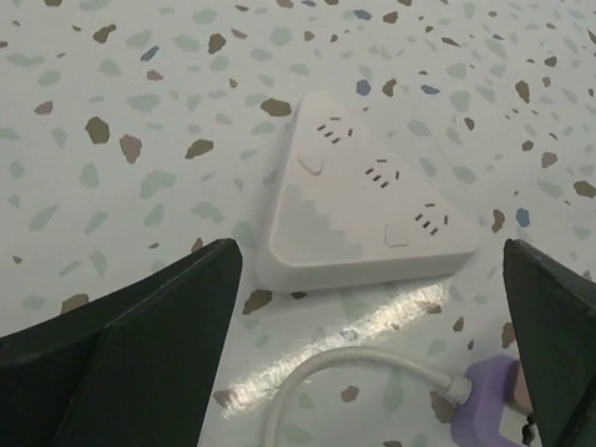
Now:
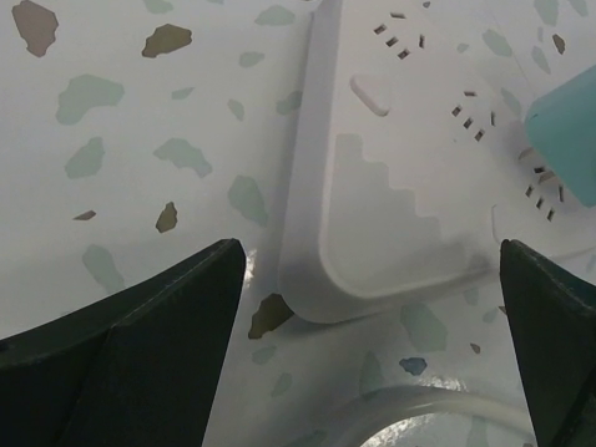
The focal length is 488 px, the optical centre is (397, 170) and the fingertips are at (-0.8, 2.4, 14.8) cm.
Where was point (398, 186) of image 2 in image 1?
[321, 212]
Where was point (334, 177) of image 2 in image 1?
[281, 208]
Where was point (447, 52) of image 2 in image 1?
[367, 137]
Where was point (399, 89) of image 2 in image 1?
[329, 160]
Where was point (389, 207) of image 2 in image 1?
[314, 223]
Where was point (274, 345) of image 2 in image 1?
[258, 318]
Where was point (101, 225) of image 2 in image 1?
[161, 250]
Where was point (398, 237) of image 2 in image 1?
[317, 238]
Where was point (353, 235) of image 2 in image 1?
[290, 237]
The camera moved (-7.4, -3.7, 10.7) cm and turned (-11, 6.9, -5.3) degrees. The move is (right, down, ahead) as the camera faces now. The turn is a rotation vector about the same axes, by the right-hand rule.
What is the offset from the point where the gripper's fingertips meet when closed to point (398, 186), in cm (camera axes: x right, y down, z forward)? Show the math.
In image 1: (321, 212)
Lens distortion: small
Corrected for the turn = (321, 212) rotated by (11, -6.9, 5.3) degrees = (260, 108)
Shift in x = 260 - 398 = -138 px
Pixels from centre = 260 - 397 = -137 px
Depth = (focal length * move right - pixels from centre * move ahead) / shift = (488 * (-7.4) - (-137) * 10.7) / (-138) = (-3611.2 - (-1465.9)) / (-138) = -2145.3 / (-138) = 15.5 cm
Right of the camera = (x - centre x) * depth / focal length = (398 - 397) * 15.5 / 488 = 0.0 cm
Down from the camera = (y - centre y) * depth / focal length = (186 - 170) * 15.5 / 488 = 0.5 cm
Offset = (right, down, depth) - fingertips = (0.0, 0.5, 15.5) - (-0.8, 2.4, 14.8) = (0.8, -1.9, 0.7) cm
Between the fingers? no
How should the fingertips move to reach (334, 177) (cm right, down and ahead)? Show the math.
In image 1: (281, 208)
Lens distortion: small
Corrected for the turn = (281, 208) rotated by (11, -6.9, 5.3) degrees = (217, 99)
Shift in x = 217 - 334 = -117 px
Pixels from centre = 217 - 397 = -180 px
Depth = (focal length * move right - pixels from centre * move ahead) / shift = (488 * (-7.4) - (-180) * 10.7) / (-117) = (-3611.2 - (-1926)) / (-117) = -1685.2 / (-117) = 14.4 cm
Right of the camera = (x - centre x) * depth / focal length = (334 - 397) * 14.4 / 488 = -1.9 cm
Down from the camera = (y - centre y) * depth / focal length = (177 - 170) * 14.4 / 488 = 0.2 cm
Offset = (right, down, depth) - fingertips = (-1.9, 0.2, 14.4) - (-0.8, 2.4, 14.8) = (-1.1, -2.2, -0.4) cm
Between the fingers? maybe
